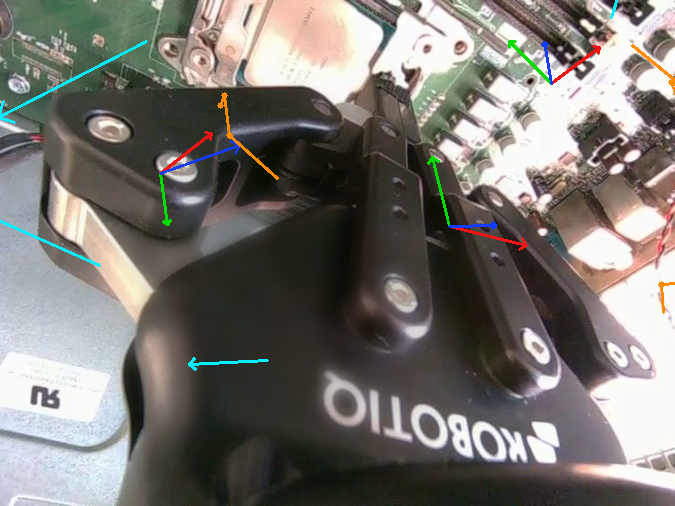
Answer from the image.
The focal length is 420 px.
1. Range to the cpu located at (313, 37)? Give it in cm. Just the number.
14.6
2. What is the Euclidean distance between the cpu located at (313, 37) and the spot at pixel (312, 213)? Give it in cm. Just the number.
9.5
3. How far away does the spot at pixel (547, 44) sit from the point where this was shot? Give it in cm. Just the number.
14.7
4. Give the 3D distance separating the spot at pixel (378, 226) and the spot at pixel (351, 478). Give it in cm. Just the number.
4.2
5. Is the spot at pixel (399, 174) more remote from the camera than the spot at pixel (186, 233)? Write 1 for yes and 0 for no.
1
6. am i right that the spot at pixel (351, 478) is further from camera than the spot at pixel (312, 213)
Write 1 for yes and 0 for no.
0
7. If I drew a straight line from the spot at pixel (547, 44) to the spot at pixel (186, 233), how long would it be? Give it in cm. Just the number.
14.5
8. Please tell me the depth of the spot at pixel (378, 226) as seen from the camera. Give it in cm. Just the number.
7.5
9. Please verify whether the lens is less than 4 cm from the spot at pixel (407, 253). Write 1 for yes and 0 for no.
0
